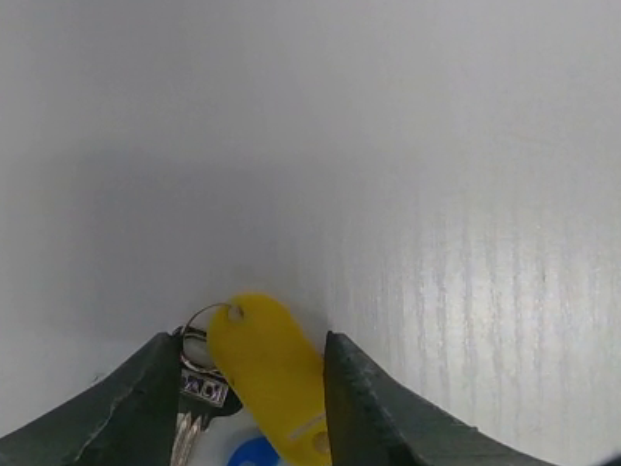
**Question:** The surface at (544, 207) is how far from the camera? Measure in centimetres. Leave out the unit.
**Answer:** 14.8

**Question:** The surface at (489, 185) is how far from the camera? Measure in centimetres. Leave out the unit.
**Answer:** 14.8

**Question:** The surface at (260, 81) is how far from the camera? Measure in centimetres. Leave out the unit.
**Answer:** 14.5

